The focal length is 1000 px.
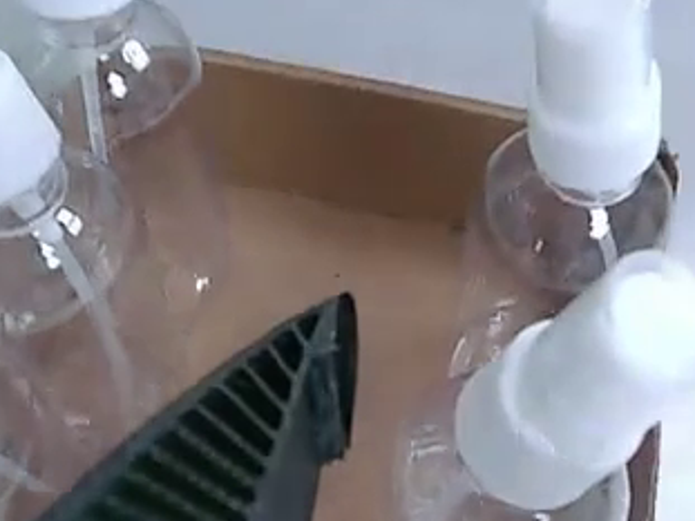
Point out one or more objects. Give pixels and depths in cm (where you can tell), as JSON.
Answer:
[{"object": "tilted bottle", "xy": [512, 508]}, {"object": "upright bottle", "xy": [579, 218], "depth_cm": 18.2}]

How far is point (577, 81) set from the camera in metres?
0.153

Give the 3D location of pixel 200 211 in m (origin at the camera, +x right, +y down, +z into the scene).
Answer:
(-0.042, -0.014, 0.293)

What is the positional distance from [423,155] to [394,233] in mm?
37

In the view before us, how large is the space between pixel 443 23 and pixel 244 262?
0.119 meters

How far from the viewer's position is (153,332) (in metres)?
0.276

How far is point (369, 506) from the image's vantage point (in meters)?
0.270

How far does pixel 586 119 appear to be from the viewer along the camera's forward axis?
0.158 meters

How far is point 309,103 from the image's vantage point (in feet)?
0.903

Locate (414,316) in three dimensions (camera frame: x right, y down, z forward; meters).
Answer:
(0.020, 0.016, 0.296)

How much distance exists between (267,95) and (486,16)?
11.7 cm

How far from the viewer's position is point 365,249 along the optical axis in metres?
0.308

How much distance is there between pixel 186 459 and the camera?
108mm

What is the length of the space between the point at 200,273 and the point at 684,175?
0.536ft

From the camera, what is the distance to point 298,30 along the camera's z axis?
1.131 feet
